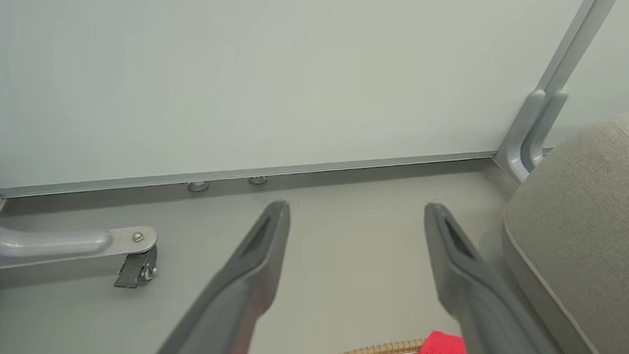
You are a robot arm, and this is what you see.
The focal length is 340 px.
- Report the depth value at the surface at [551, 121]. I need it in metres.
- 0.701 metres
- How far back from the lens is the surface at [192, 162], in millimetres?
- 570 millimetres
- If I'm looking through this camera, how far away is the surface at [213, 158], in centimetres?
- 57.5 centimetres
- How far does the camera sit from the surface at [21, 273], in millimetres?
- 507 millimetres
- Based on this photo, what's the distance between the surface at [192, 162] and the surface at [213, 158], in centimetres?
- 3.3 centimetres
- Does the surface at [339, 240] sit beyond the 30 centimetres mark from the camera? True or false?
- True
